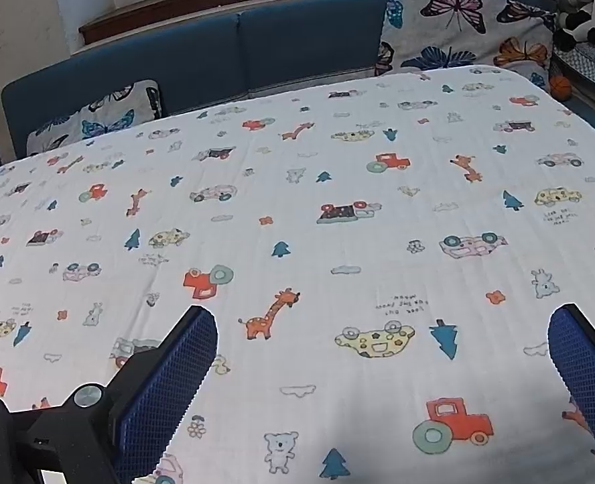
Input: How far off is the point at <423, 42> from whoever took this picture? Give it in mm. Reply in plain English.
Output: Somewhere near 1111 millimeters.
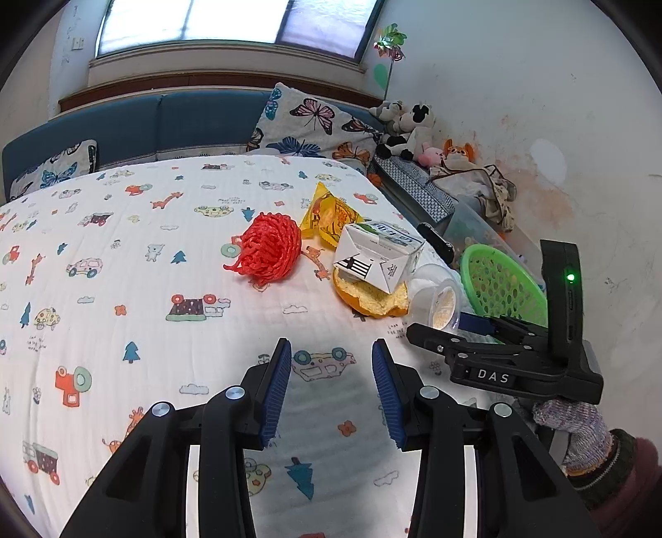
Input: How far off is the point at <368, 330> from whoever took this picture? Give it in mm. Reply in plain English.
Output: Somewhere near 232 millimeters.
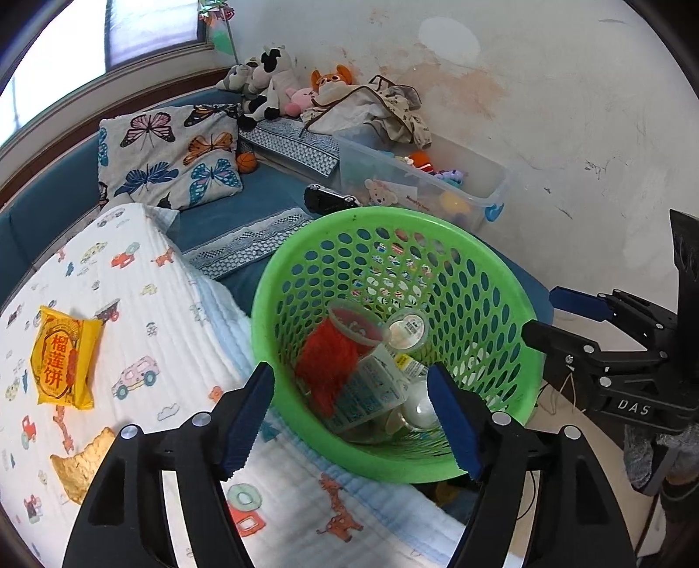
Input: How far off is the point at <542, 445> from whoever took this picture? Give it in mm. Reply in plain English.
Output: Somewhere near 59 millimeters.
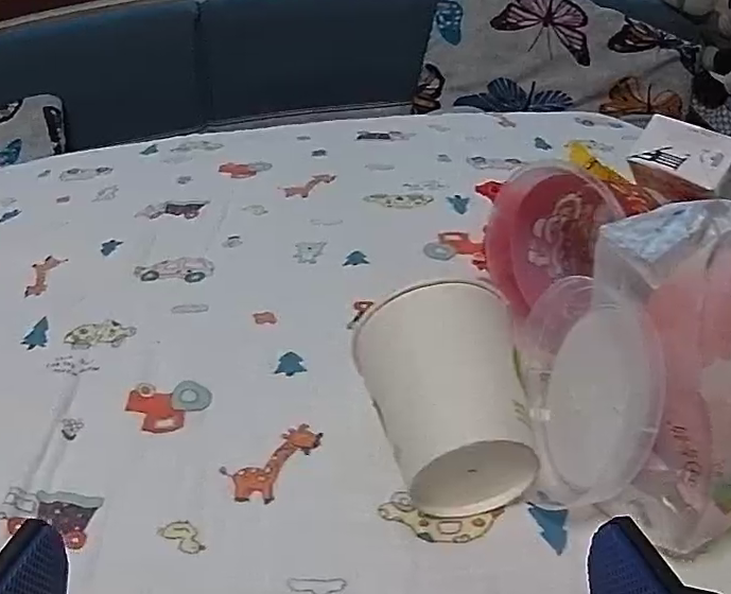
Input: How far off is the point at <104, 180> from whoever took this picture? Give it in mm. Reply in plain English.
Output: Somewhere near 551 millimeters.
